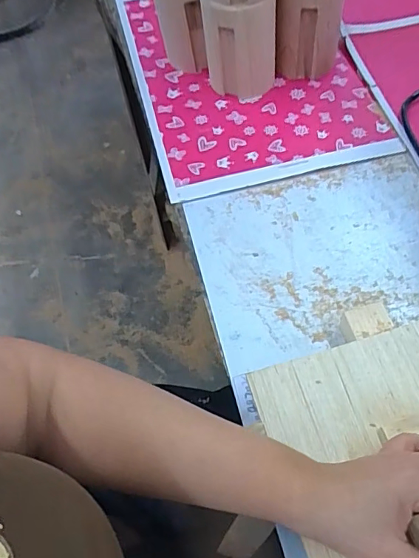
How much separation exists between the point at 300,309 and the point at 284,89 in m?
0.316

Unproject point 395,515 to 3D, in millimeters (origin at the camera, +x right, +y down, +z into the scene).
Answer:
(105, 134, 237)

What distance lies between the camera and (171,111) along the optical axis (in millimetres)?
616

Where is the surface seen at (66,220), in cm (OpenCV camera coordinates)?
(-41.9, -15.4, 151.6)

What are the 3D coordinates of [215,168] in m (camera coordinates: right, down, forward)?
(0.011, -0.114, 0.546)

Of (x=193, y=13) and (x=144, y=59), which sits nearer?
(x=193, y=13)

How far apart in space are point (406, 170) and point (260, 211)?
0.560 feet

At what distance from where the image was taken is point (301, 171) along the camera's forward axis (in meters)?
0.531

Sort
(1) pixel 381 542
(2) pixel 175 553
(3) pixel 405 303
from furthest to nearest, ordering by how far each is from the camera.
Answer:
(3) pixel 405 303 → (2) pixel 175 553 → (1) pixel 381 542

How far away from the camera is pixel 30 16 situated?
6.712ft

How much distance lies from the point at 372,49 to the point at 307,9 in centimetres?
16.6

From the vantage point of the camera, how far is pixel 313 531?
0.831ft

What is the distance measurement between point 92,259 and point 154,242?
0.181 m

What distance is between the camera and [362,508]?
24.4 cm

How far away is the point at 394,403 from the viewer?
33.7cm

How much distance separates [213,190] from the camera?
52.5 centimetres

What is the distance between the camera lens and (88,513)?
21.5 cm

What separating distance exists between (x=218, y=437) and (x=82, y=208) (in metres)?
1.357

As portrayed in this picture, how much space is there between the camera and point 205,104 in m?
0.611

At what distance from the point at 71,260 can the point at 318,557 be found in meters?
1.236

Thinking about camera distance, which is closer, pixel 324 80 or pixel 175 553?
pixel 175 553

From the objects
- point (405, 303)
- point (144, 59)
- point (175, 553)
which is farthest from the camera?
point (144, 59)

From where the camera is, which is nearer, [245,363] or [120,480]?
[120,480]
